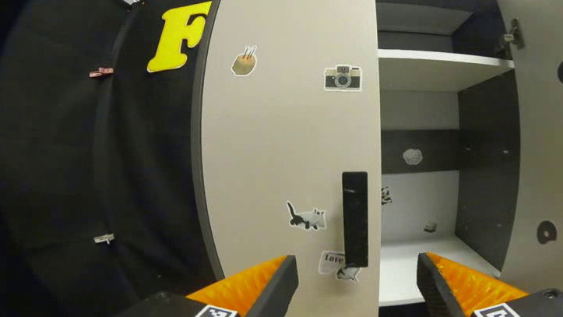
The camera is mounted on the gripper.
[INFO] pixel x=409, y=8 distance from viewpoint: 0.361 m
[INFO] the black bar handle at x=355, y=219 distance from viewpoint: 0.281 m
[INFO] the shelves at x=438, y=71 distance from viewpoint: 0.337 m
